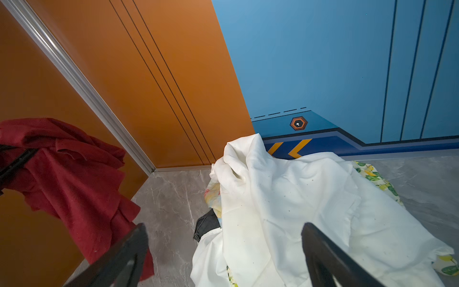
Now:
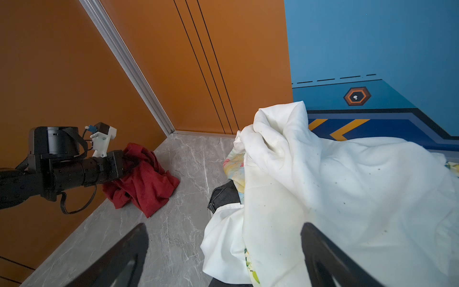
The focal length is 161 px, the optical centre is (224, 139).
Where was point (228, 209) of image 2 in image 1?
[210, 235]
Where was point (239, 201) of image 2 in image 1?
[219, 226]
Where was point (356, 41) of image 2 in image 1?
[287, 87]
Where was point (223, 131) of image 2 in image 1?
[201, 162]
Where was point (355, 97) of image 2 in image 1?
[297, 124]
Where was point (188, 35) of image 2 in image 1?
[160, 88]
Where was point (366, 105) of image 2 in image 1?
[306, 129]
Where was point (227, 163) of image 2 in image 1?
[207, 193]
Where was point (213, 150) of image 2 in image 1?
[194, 182]
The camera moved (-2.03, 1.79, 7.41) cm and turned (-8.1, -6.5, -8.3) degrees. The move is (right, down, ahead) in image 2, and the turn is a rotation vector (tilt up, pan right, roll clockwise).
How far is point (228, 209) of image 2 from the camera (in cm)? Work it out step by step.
Match in image 1: (210, 235)
Lens distortion: small, but non-square pixels can throw off triangulation
Depth by eye: about 30.7 cm
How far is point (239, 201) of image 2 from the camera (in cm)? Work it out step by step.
Match in image 1: (219, 226)
Lens distortion: small, but non-square pixels can throw off triangulation
Depth by eye: about 31.7 cm
